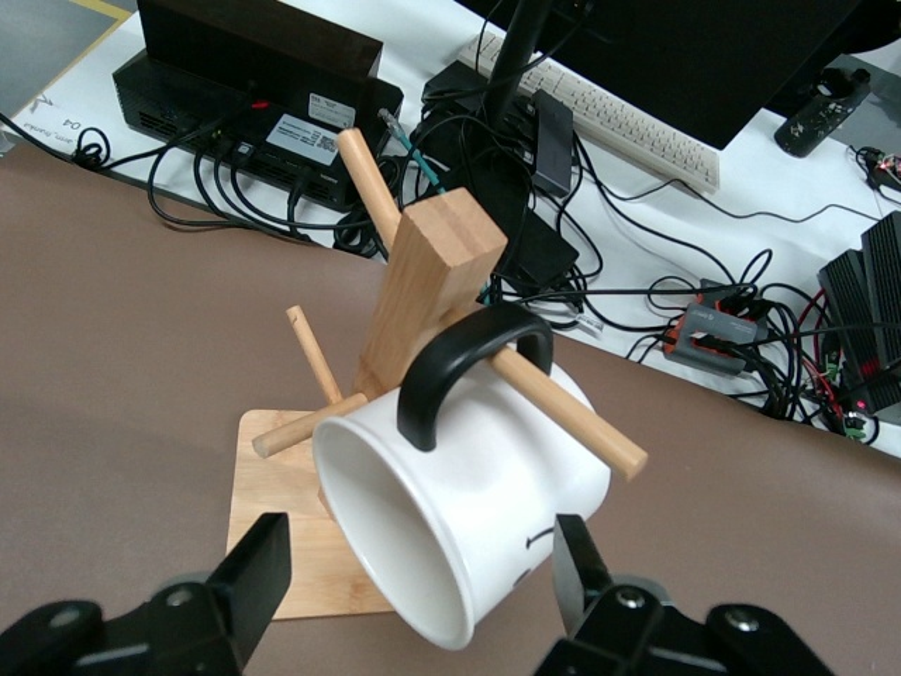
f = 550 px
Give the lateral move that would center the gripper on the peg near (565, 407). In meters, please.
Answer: It's 0.043 meters right.
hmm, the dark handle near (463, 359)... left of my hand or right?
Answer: Should be right.
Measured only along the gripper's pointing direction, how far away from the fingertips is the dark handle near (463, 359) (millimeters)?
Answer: Around 7 millimeters to go.
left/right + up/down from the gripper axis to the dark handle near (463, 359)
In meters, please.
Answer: The gripper should go 0.013 meters right and 0.057 meters up.
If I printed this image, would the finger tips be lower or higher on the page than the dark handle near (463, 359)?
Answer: The finger tips are lower in the image.
